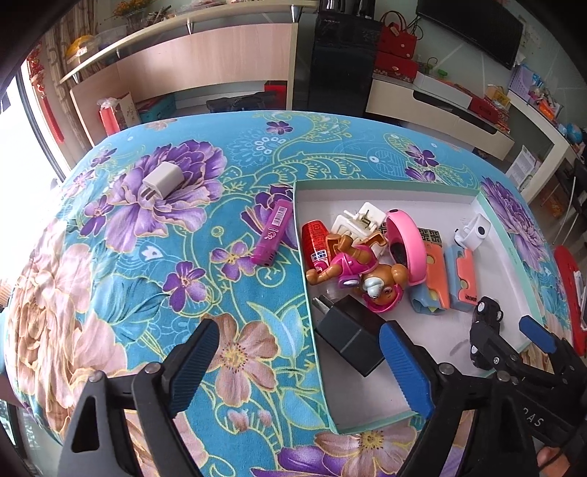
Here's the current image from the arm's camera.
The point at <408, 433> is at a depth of 131 mm.
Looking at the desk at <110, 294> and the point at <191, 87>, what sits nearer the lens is the desk at <110, 294>.
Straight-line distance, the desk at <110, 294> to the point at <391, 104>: 1461 mm.
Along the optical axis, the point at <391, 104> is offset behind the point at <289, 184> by 746 mm.
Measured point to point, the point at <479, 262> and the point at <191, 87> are 1642 mm apart.
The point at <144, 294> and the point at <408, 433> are 272 mm apart.
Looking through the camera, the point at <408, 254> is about 159 mm away.
